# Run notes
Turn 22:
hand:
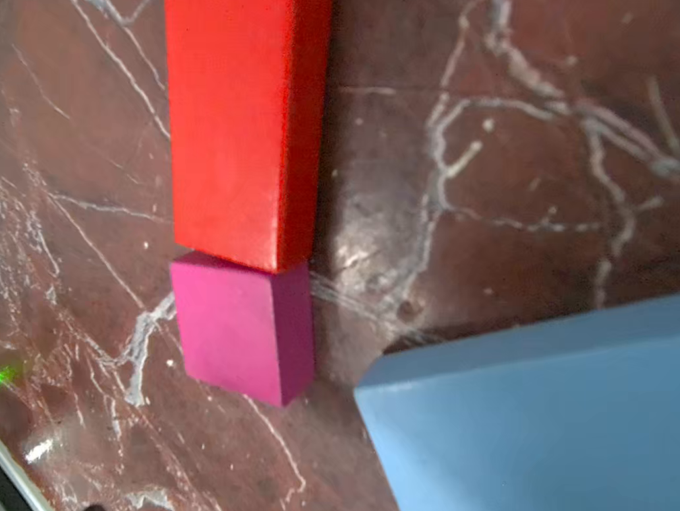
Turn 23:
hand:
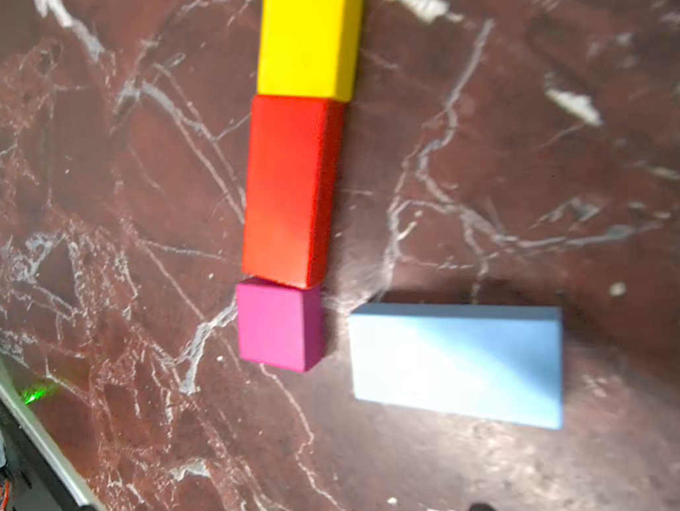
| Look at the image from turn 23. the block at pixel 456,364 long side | 60 mm |
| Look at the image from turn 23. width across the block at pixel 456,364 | 31 mm |
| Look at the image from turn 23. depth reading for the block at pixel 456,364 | 132 mm |
